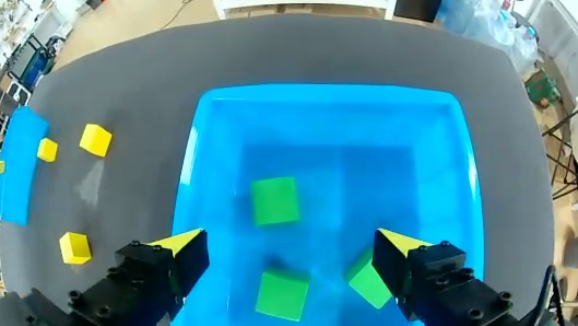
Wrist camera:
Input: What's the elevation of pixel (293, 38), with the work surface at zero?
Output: 0.000 m.
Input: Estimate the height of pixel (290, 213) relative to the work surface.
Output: 0.033 m.
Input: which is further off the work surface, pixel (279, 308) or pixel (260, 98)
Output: Pixel (260, 98).
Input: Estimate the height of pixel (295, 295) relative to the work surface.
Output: 0.033 m.
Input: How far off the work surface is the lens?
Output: 0.181 m.
